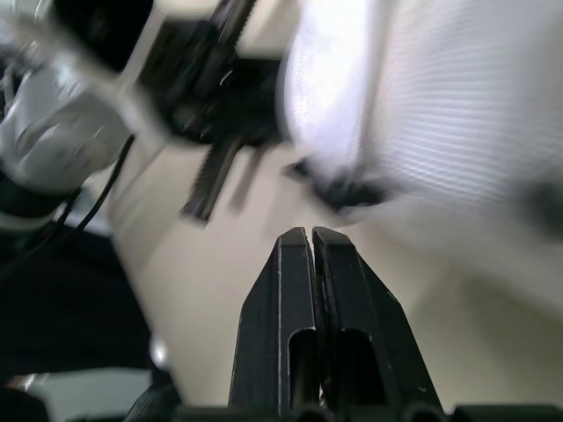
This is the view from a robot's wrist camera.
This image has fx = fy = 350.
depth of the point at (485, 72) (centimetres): 7
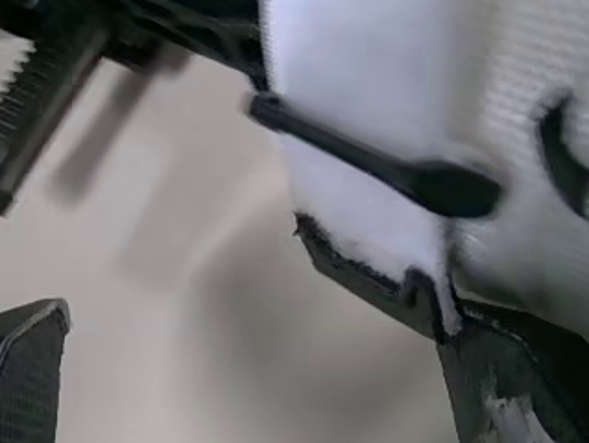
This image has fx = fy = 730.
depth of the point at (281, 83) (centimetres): 8
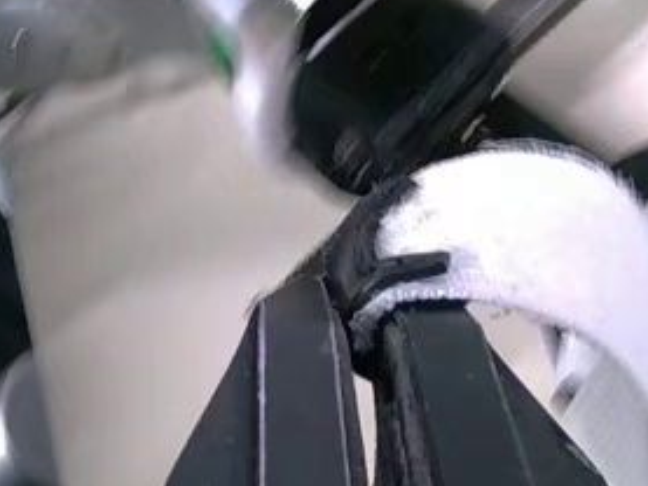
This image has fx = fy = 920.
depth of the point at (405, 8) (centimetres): 19
